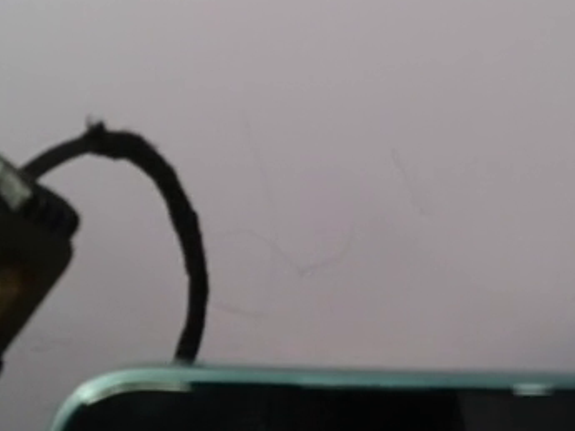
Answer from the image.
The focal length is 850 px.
Query: Camera distance of the spot at column 319, row 331? A rough figure will do.
Result: 519 mm.
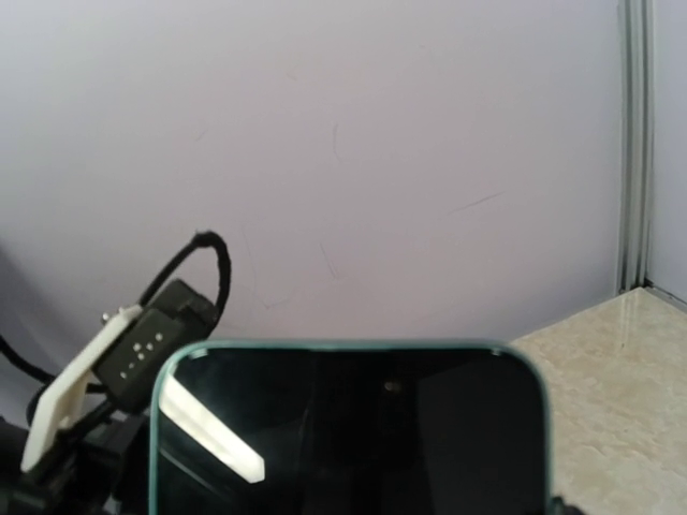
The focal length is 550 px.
Query: Camera distance of the spot at column 554, row 377? A rough figure will do.
Result: 596 mm.
